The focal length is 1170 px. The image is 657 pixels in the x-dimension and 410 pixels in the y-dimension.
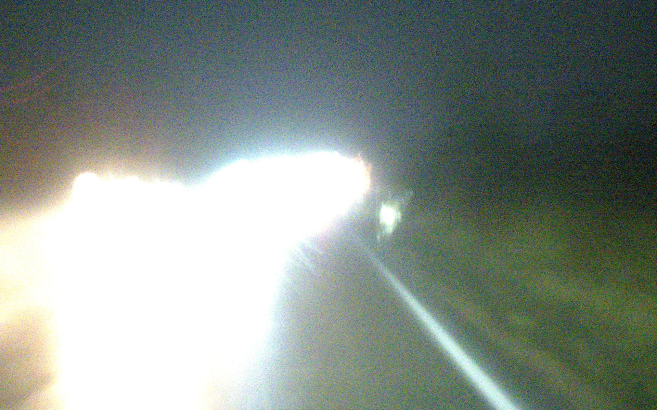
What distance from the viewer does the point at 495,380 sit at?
9.34 m

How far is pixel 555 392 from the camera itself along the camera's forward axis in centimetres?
875

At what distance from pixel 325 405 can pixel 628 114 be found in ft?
43.3

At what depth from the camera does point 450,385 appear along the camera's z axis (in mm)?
9001

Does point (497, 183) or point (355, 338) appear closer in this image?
point (355, 338)

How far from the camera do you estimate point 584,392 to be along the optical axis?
8636mm

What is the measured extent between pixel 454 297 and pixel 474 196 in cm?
2380

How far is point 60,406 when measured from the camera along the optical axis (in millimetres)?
7899

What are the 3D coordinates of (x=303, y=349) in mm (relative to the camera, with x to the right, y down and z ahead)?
(-208, 1343, 10656)

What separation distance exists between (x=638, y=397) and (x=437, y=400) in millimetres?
1644

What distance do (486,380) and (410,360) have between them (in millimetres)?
1110

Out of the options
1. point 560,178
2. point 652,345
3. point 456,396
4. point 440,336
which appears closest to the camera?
point 456,396

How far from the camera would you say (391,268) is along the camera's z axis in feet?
70.5

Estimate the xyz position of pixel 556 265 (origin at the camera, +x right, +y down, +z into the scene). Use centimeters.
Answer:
(472, 132, 2397)

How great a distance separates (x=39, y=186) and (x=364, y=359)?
29.2 metres

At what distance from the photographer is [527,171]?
3077cm

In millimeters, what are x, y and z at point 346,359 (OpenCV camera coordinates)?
(174, 1376, 10198)

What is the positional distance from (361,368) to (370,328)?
2.50 meters

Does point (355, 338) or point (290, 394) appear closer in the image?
point (290, 394)

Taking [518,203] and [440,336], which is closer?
[440,336]

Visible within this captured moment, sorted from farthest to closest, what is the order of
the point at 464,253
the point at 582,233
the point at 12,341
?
the point at 464,253 > the point at 582,233 > the point at 12,341

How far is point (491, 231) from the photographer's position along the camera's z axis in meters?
35.6

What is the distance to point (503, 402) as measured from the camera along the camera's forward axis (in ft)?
27.5
